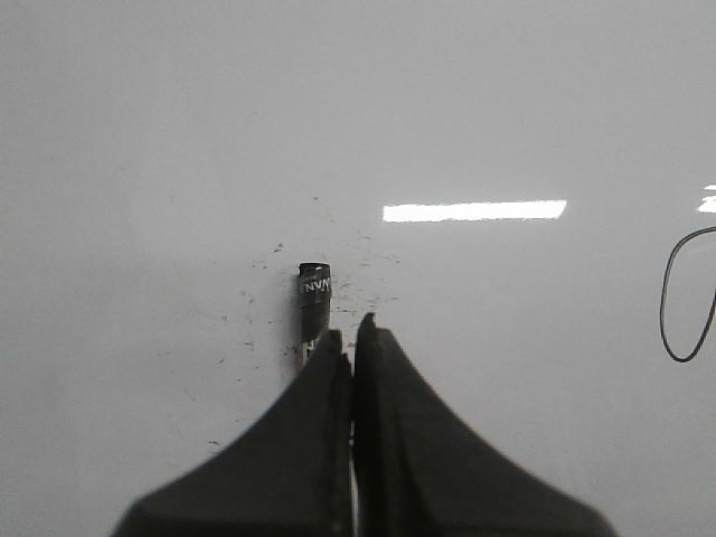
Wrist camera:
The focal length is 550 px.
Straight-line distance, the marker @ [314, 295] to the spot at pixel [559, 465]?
Roughly 19.8 cm.

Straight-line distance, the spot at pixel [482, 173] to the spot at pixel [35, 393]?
Roughly 32.9 cm.

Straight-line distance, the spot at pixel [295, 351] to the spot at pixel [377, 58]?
Roughly 20.3 cm.

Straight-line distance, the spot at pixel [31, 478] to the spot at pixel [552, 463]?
Roughly 34.2 cm.

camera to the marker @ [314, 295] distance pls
Roughly 33.9 cm.

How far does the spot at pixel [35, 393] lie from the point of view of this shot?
36.3 cm, roughly.

